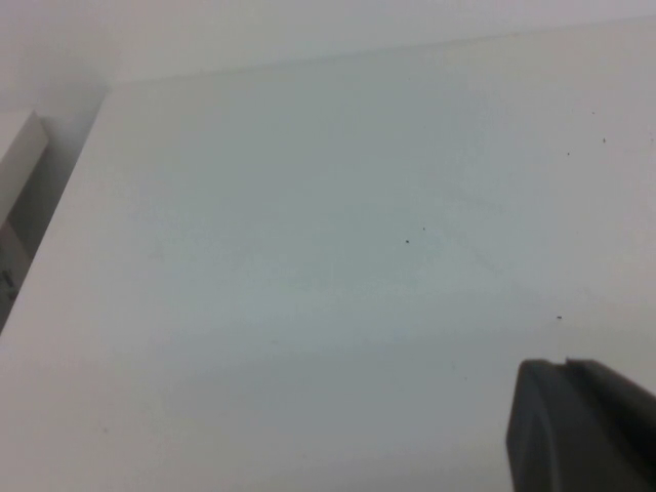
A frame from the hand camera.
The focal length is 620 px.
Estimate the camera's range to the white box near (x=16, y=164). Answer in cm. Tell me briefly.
The depth of the white box near (x=16, y=164) is 55.9 cm.
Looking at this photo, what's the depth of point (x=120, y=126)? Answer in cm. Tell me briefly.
Point (x=120, y=126) sits 57.7 cm from the camera.
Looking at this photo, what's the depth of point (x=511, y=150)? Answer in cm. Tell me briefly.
The depth of point (x=511, y=150) is 45.5 cm.
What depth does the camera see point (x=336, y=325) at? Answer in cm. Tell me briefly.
Point (x=336, y=325) appears at a camera distance of 34.7 cm.
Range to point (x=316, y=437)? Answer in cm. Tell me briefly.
Looking through the camera, point (x=316, y=437) is about 29.5 cm away.
